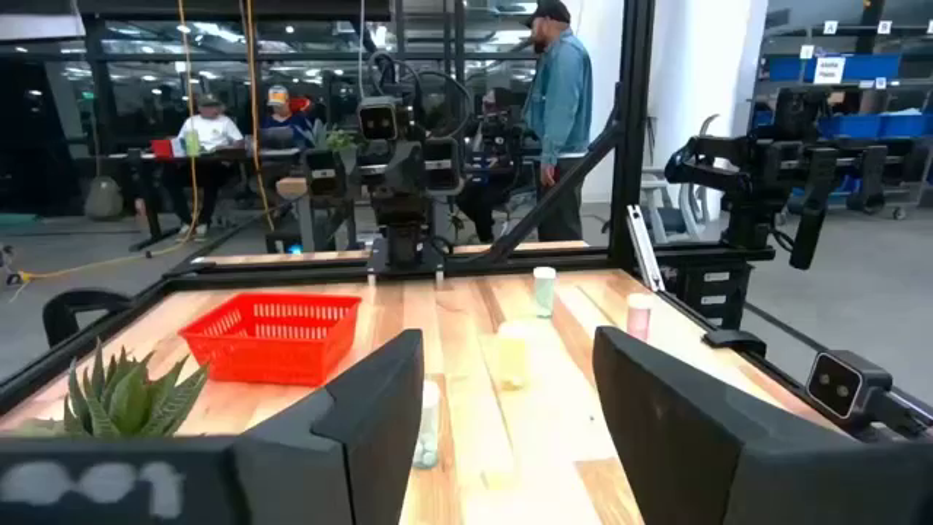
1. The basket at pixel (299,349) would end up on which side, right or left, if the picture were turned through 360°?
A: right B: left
B
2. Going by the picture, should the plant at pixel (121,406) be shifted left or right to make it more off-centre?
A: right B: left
B
